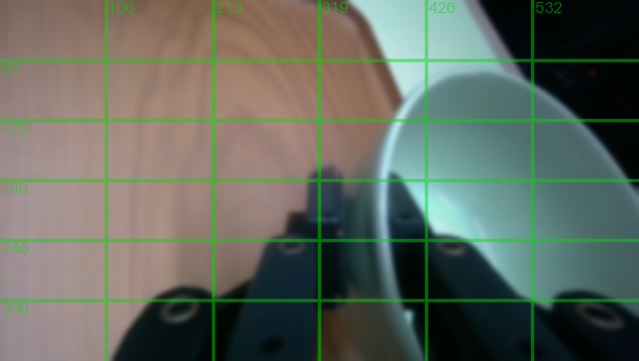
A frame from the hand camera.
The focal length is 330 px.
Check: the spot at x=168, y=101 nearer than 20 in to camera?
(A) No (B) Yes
B
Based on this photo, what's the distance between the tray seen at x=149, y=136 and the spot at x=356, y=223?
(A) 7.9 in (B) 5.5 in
B
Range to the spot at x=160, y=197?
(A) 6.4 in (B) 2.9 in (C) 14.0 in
A
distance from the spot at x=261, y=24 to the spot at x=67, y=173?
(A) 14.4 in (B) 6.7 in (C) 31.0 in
B
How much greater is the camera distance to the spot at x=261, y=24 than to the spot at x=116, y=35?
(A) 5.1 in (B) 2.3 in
B
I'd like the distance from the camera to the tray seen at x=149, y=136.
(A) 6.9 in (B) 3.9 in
A
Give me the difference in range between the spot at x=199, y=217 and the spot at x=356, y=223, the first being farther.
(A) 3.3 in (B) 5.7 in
A
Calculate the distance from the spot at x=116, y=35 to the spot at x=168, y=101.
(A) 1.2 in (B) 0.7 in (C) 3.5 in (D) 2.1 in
D
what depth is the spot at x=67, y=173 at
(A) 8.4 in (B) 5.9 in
B
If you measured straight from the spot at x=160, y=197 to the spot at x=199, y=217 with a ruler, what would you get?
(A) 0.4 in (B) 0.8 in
B
